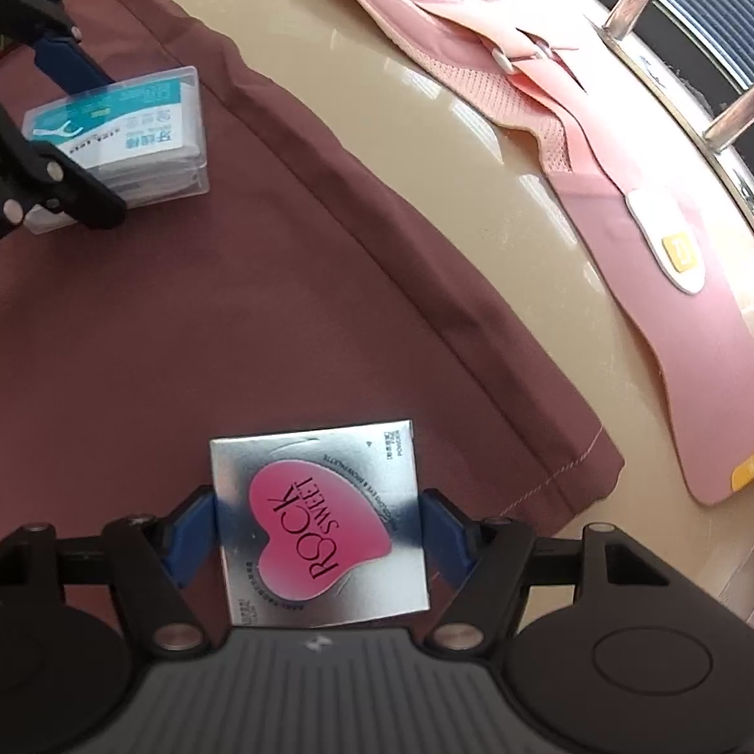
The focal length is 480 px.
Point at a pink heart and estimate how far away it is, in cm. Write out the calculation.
Position in the image: (321, 526)
Edge pixels: (270, 464), (338, 579)
Size in pixels = √((338 − 270)² + (579 − 464)²) = 134 px
True size ≈ 3.9 cm
Depth = focal length × true size / size in pixels = 480 × 3.9 / 134 = 14.0 cm
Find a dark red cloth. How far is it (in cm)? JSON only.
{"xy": [62, 376], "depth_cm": 16.7}
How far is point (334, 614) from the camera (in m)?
0.13
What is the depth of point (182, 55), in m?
0.21
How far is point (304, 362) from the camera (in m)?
0.18
